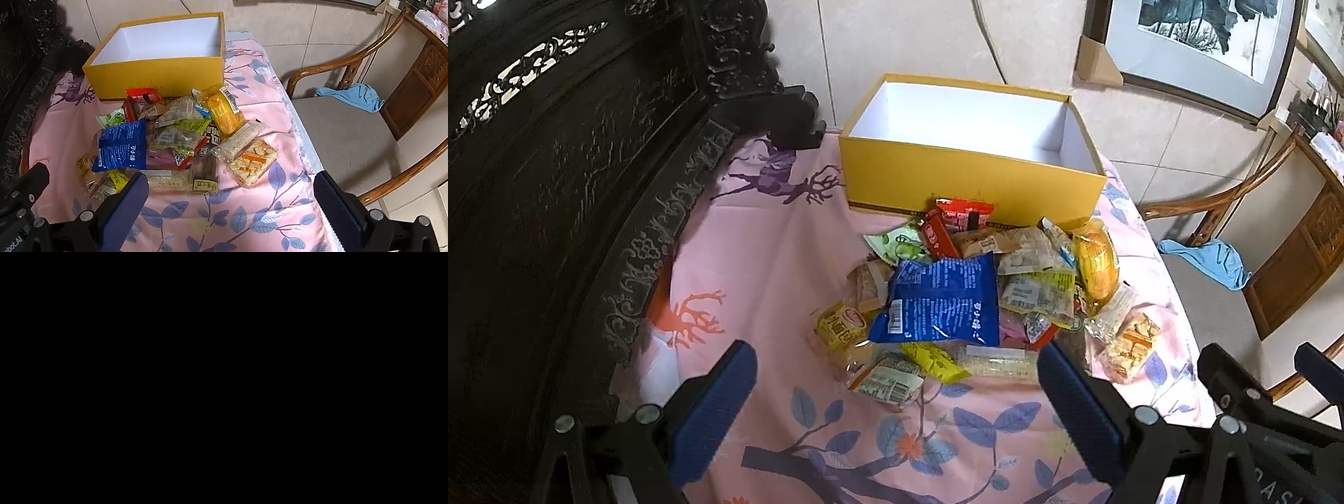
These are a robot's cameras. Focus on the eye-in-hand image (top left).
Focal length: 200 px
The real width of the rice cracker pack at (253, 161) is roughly 52 mm.
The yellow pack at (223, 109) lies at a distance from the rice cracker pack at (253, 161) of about 103 mm.
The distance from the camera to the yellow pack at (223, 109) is 347 mm.
